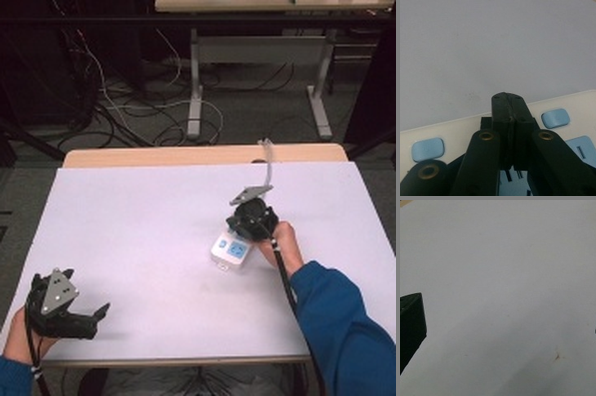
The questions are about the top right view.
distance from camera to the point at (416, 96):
15 cm
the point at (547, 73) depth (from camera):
18 cm
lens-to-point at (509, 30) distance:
20 cm
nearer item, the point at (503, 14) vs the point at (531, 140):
the point at (531, 140)
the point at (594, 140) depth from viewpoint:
12 cm
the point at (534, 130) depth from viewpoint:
8 cm
